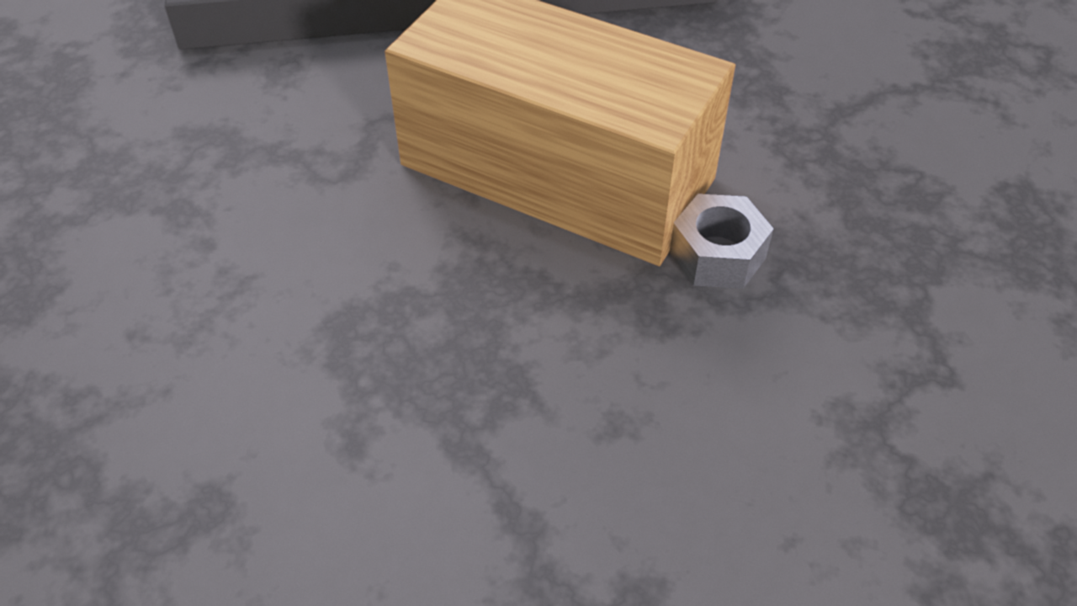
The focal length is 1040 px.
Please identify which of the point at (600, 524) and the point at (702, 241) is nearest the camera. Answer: The point at (600, 524).
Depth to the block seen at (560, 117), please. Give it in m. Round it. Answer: 0.29 m.
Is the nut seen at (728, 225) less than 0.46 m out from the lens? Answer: Yes.
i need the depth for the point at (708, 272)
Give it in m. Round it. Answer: 0.31 m.
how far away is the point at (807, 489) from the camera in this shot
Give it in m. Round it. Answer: 0.27 m.
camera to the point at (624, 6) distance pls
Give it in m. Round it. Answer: 0.40 m.
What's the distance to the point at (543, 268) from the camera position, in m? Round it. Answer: 0.32 m.
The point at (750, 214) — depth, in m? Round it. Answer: 0.31 m.
